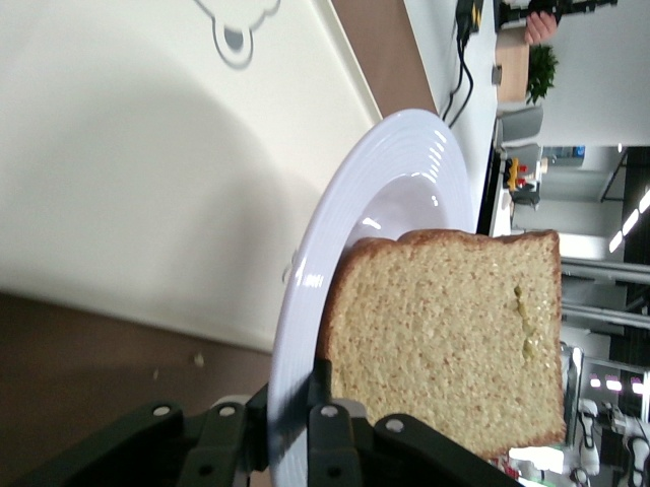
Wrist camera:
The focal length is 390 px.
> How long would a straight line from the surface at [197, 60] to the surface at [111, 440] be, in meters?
0.189 m
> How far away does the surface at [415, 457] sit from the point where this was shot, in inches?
3.9 in
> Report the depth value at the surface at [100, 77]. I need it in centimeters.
16.8 cm
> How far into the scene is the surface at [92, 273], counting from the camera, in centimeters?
17.6 cm
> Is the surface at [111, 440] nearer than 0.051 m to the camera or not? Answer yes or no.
No
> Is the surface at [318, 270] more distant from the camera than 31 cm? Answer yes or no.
No
